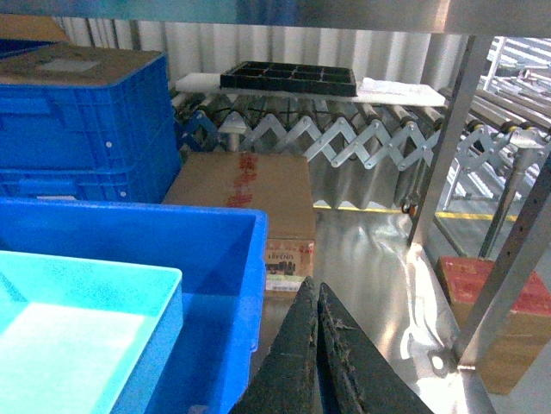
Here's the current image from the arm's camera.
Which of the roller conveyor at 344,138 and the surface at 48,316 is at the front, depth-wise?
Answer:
Closer: the surface at 48,316
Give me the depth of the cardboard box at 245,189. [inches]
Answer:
Around 36 inches.
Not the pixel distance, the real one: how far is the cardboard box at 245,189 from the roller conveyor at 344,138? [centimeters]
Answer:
Around 42 centimeters.
